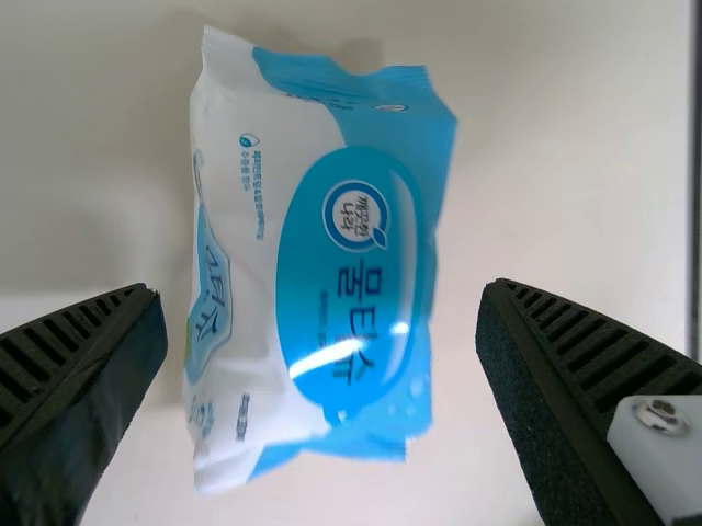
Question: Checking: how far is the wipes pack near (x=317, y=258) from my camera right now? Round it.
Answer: 4 inches

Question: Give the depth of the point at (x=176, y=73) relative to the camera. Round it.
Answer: 5 inches

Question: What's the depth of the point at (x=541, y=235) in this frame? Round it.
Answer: 8 inches

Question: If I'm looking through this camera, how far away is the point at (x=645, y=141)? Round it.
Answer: 9 inches

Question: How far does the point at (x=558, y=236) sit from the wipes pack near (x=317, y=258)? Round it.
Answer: 6 inches

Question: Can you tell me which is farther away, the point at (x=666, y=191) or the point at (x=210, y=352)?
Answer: the point at (x=666, y=191)

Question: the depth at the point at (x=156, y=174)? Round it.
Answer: 5 inches

